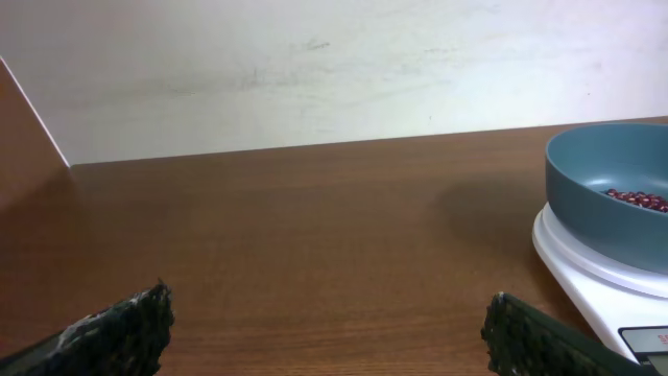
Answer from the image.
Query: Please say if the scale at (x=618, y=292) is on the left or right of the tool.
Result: Right
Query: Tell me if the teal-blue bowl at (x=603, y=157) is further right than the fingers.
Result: Yes
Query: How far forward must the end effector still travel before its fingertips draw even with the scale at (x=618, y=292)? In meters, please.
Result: ~0.126 meters
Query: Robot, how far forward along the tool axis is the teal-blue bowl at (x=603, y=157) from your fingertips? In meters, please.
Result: ~0.248 meters
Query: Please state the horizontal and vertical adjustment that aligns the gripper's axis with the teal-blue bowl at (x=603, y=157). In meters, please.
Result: 0.271 meters to the right / 0.048 meters down
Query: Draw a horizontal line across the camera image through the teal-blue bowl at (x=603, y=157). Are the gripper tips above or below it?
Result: Below
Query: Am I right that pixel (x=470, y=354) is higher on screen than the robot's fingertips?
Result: No
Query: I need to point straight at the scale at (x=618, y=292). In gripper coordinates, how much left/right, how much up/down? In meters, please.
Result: 0.219 meters to the right / 0.113 meters down
